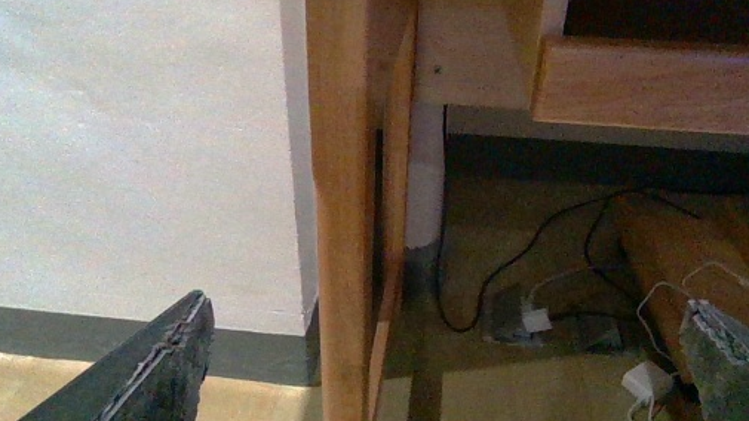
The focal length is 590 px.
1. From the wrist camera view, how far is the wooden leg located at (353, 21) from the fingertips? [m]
0.265 m
